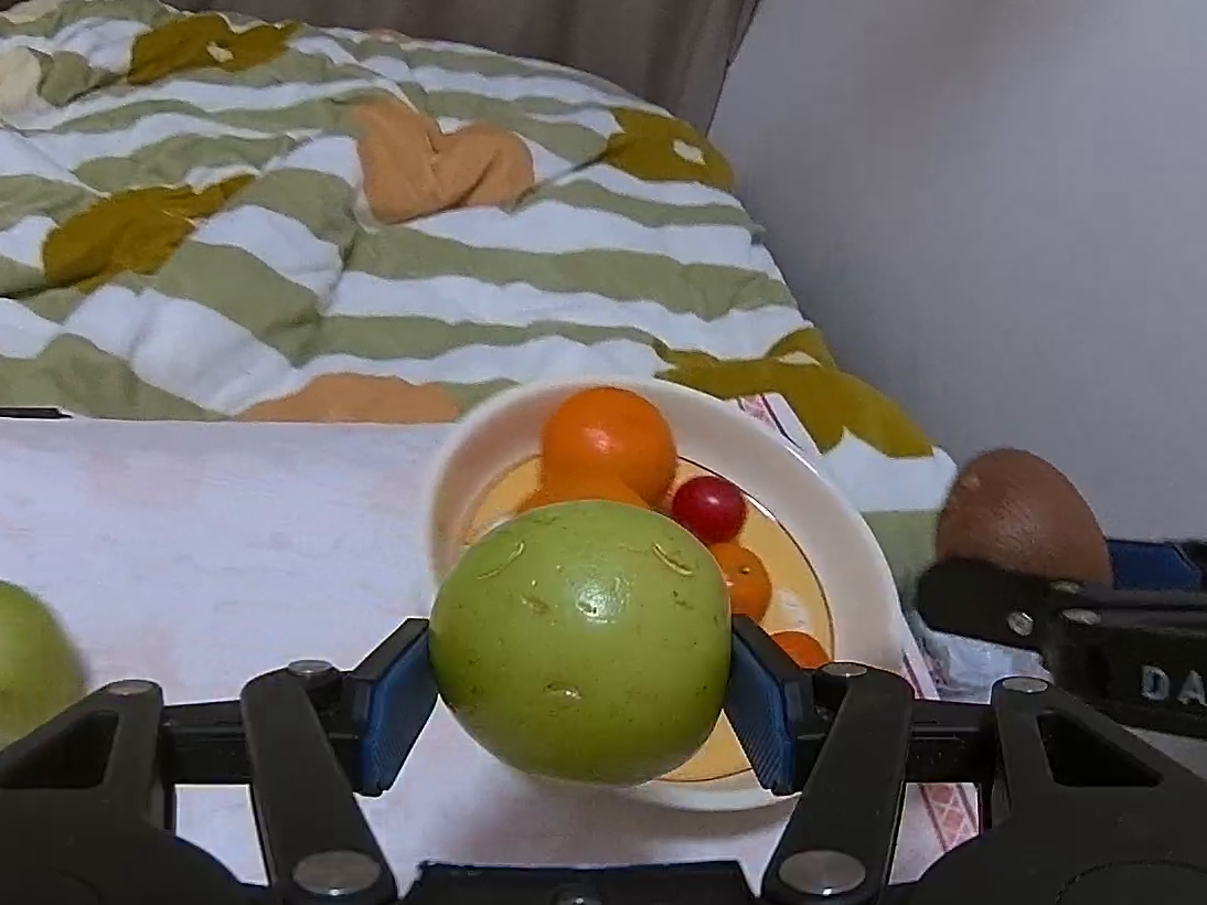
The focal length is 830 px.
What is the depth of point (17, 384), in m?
0.48
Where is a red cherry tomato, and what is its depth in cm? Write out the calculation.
Pixel: (706, 504)
Endpoints: (681, 485), (741, 531)
Size in the image = √((741 - 681)² + (531 - 485)²) = 76 px
Physical size ≈ 3.1 cm
Depth = focal length × physical size / size in the image = 830 × 3.1 / 76 = 33.9 cm
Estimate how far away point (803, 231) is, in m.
1.11
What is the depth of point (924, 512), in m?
0.57
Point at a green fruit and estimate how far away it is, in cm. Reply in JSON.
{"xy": [578, 634], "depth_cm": 12.2}
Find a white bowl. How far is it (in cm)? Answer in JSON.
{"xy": [499, 434], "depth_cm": 33.3}
